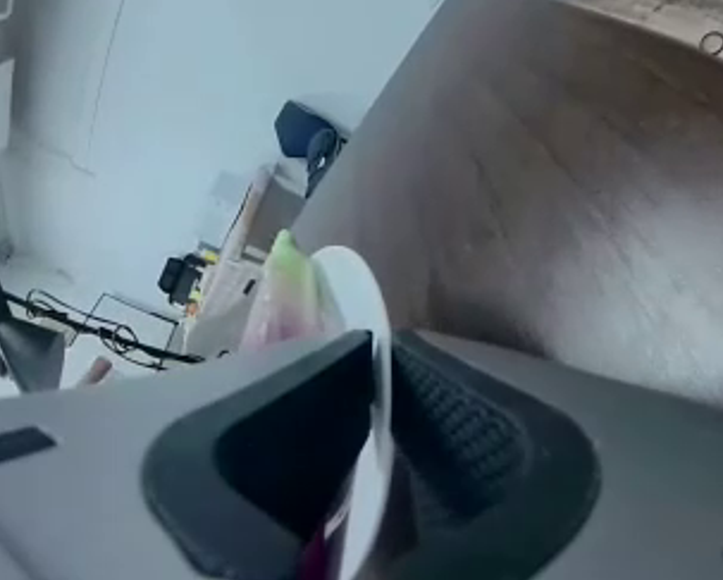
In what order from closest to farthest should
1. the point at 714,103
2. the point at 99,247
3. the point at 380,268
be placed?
the point at 714,103
the point at 380,268
the point at 99,247

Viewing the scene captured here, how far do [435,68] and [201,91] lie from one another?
248.2 centimetres

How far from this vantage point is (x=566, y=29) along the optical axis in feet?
0.537

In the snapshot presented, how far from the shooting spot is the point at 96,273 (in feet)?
12.320

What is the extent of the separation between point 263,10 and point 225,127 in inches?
36.01

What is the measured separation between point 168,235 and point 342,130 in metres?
1.999

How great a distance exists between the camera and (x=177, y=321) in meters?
4.287

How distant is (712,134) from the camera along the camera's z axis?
0.090 m

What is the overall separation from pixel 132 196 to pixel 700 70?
3637 mm

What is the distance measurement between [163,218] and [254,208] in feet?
4.120

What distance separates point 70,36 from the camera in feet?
5.995

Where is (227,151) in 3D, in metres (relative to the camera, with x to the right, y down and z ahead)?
(-1.042, -0.998, 2.539)

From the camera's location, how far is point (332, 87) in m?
2.137

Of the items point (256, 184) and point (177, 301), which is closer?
point (256, 184)

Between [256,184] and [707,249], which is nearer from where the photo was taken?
[707,249]

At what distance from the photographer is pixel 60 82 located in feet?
6.872

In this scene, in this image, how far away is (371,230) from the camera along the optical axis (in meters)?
0.345

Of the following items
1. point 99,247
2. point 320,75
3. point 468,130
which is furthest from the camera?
point 99,247

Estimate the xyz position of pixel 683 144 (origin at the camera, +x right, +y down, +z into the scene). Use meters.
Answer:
(0.125, -0.046, 0.101)

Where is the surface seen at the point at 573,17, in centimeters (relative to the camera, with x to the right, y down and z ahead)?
(13.6, -16.1, 15.8)

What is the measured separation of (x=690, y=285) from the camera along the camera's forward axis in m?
0.098

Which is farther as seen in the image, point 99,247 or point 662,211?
point 99,247

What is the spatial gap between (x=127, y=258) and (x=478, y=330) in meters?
4.185
